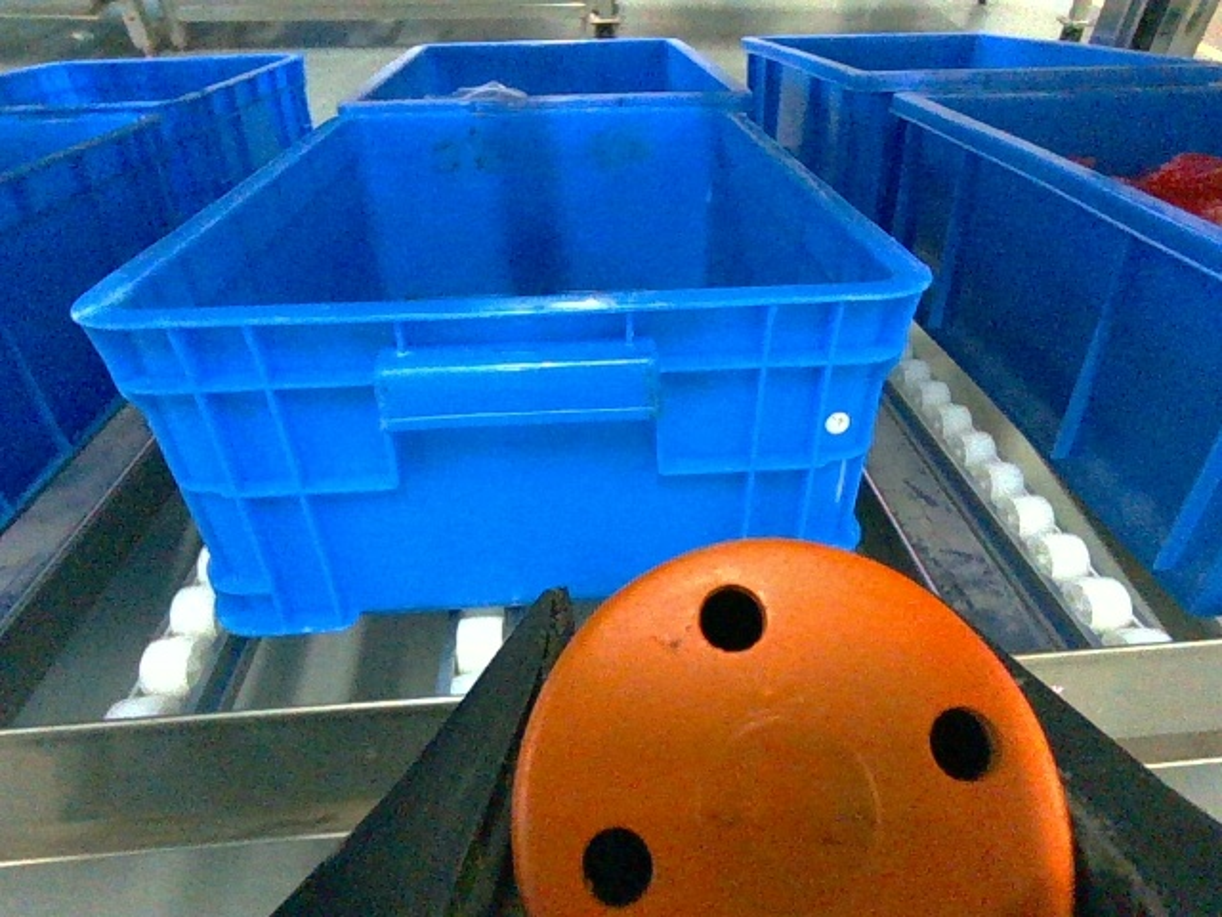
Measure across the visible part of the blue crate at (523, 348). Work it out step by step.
Real size ≈ 30.0 cm
Edge pixels: (129, 396), (916, 302)
Apparent size = √((916 − 129)² + (396 − 302)²) = 793 px
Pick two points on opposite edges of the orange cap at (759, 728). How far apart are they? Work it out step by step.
Real size ≈ 4.4 cm
Edge pixels: (527, 728), (1039, 728)
Apparent size = 1039 − 527 = 512 px
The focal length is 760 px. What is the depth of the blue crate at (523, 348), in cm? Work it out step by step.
Distance = focal length × real size ÷ apparent size = 760 × 30.0 ÷ 793 = 28.8 cm
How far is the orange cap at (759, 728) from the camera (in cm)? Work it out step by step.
Distance = focal length × real size ÷ apparent size = 760 × 4.4 ÷ 512 = 6.5 cm
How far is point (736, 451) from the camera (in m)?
0.317
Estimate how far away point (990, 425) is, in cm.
58.4
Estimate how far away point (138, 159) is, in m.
0.595
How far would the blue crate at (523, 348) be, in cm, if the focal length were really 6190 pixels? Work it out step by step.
Distance = focal length × real size ÷ apparent size = 6190 × 30.0 ÷ 793 = 234.2 cm
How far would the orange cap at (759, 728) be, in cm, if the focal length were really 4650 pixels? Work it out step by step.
Distance = focal length × real size ÷ apparent size = 4650 × 4.4 ÷ 512 = 40.0 cm
